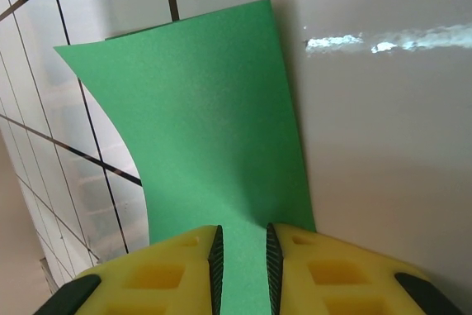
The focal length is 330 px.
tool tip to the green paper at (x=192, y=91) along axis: 0.023 meters
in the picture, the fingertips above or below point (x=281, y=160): below
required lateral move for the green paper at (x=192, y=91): left
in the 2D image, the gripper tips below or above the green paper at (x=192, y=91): below
